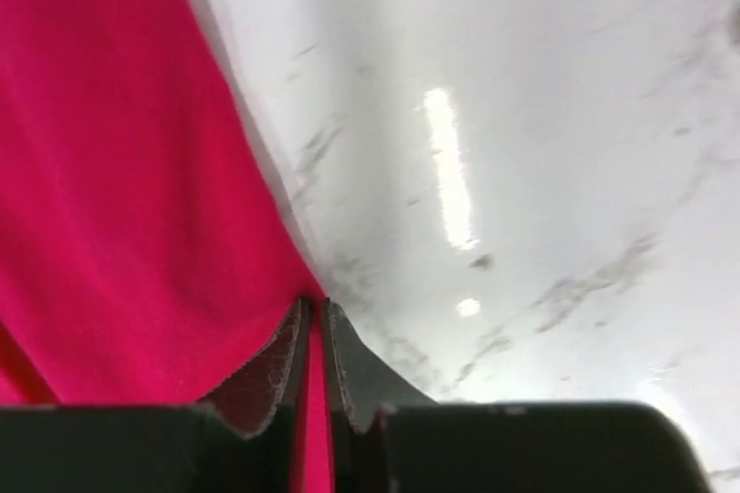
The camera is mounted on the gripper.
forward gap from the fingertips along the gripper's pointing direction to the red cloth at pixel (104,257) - 10 millimetres
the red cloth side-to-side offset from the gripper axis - left by 60 millimetres
